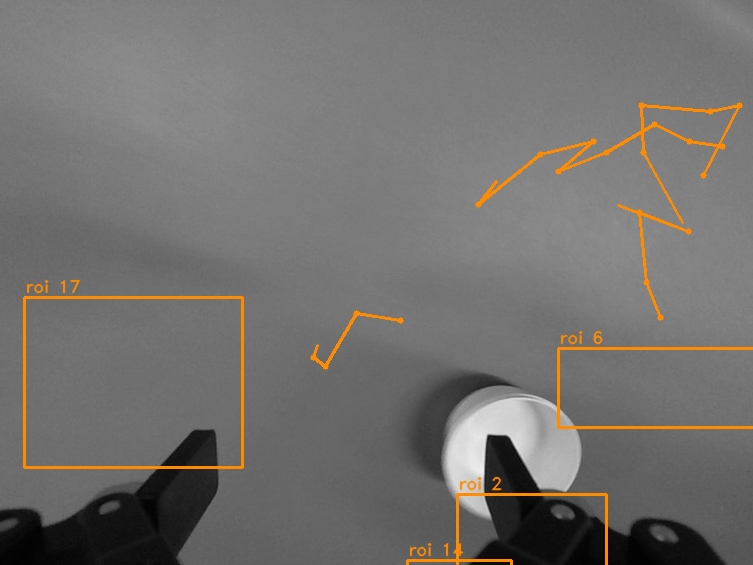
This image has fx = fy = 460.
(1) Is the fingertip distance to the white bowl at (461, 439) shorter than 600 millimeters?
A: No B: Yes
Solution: B
